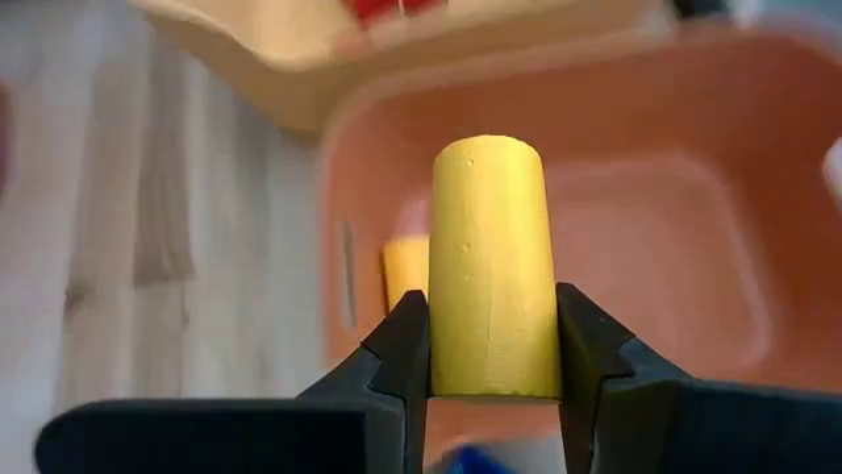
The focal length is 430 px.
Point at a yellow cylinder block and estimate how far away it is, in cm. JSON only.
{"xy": [492, 281], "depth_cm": 8.9}
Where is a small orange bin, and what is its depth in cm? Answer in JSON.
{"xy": [682, 127], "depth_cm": 21.4}
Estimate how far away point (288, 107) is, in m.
0.23
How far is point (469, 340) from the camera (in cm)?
8.5
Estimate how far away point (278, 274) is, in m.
0.24
